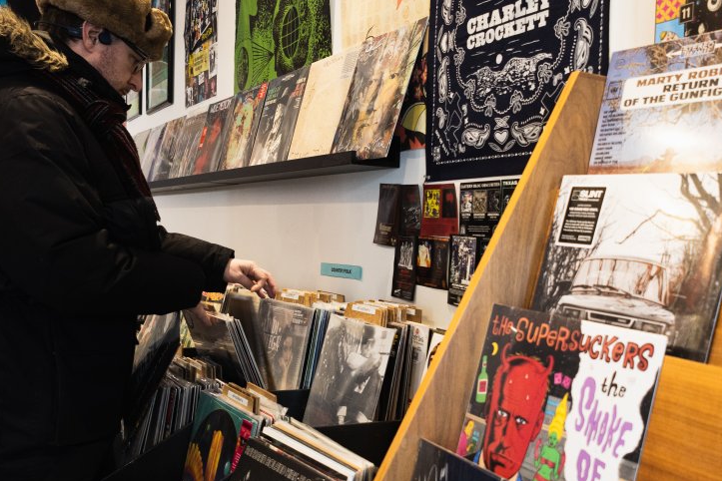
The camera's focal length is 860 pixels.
### Give the depth of the brown fur hat @ [109, 5] relative to the camera.
190 cm.

### What's the depth of the marty robbins album cover @ [699, 104] in this frame?
129 cm.

### Between the album cover @ [564, 411] and the black and white photograph cover @ [350, 373], what's closest to the camera?
The album cover.

### How far off is the vinyl record sleeve @ [643, 252] from whoever took this picture?
124 cm.

